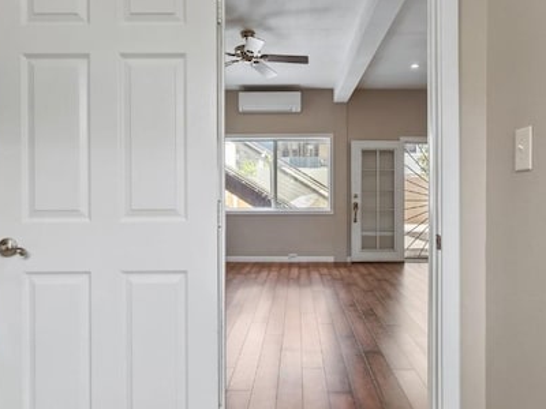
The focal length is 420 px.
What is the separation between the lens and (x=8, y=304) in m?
1.63

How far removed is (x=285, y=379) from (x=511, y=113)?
1.98 meters

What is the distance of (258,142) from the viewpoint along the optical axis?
7.37 metres

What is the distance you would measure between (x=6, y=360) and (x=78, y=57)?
118 centimetres

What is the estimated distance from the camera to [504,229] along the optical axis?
4.86 ft

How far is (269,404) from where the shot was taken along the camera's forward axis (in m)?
2.31

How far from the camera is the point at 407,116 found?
7027 mm

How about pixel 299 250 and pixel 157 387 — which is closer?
pixel 157 387

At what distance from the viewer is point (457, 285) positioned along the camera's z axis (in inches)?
63.4

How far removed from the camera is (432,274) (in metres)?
1.68

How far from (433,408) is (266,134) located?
5.95 metres

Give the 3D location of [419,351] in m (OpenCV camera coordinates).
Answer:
(1.08, 1.08, 3.04)

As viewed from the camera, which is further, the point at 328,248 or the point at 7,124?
the point at 328,248

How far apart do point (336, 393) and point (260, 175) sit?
17.5 feet

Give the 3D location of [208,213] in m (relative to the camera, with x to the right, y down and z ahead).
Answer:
(-0.24, 0.03, 1.60)

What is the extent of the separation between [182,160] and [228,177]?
19.6 feet

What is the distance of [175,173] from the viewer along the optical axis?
1.60 m

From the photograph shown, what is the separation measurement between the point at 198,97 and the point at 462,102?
102 centimetres

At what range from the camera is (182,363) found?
5.28 feet

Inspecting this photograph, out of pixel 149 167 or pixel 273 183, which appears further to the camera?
pixel 273 183

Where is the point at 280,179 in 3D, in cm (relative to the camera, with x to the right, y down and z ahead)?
(14, -45, 741)
